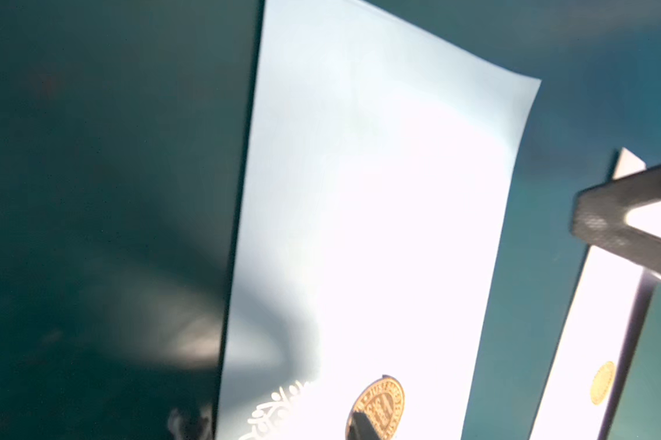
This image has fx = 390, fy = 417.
(1) What's the forward offset of the gold seal sticker at 605,376 from the fingertips along the tool axis? In centimetres, please.
Solution: 9.5 cm
(2) If you want to line up with the gold seal sticker at 605,376, is it a left or a right move?
Solution: right
